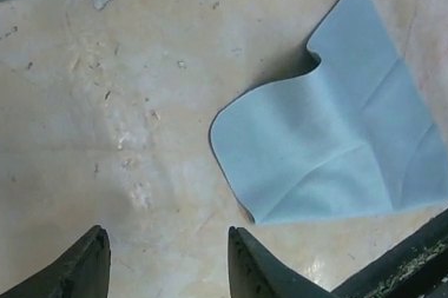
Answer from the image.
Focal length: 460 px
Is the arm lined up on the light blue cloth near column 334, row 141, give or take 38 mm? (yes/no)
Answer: no
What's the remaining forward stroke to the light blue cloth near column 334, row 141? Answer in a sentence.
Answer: In the gripper's forward direction, the gap from the tips to the light blue cloth near column 334, row 141 measures 6.9 cm.
